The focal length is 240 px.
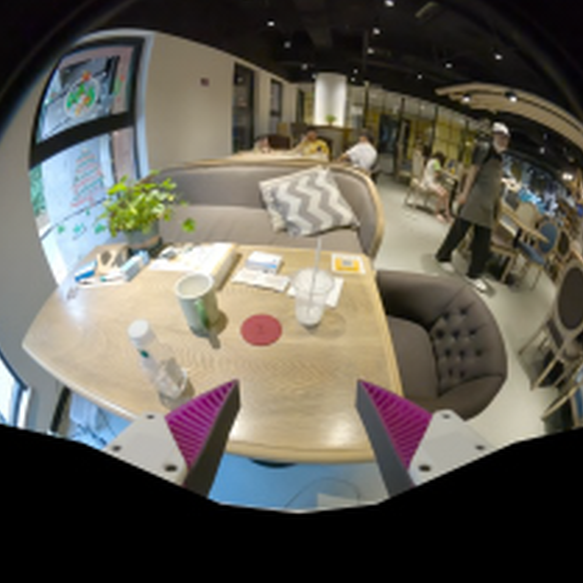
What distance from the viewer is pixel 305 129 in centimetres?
375.3

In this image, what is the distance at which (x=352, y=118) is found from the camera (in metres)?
4.754

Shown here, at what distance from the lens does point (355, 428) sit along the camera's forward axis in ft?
1.169

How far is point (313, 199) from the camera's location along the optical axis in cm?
132.1

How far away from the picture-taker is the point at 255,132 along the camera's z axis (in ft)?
13.532

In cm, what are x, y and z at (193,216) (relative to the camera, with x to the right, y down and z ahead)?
(-66.1, -50.8, 150.3)

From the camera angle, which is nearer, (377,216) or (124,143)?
(377,216)

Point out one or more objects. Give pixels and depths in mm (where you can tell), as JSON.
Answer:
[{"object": "red coaster", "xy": [260, 330], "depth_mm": 523}, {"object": "grey armchair", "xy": [447, 336], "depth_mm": 754}, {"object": "wooden table", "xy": [280, 372], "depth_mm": 445}, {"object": "glass", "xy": [311, 305]}]

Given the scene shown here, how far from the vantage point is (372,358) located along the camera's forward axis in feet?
1.551

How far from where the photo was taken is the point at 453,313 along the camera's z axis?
0.753 m

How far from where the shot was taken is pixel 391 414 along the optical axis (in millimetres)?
105

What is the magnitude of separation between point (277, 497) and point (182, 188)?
1989 millimetres

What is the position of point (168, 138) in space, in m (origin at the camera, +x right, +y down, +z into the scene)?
(-1.218, -1.501, 1.801)

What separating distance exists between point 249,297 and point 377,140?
6.252 m

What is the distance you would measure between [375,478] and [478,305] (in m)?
0.839

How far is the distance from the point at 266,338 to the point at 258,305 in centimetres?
10.8

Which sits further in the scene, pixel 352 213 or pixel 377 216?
pixel 352 213

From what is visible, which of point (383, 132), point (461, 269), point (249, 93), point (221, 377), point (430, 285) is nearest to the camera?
point (221, 377)
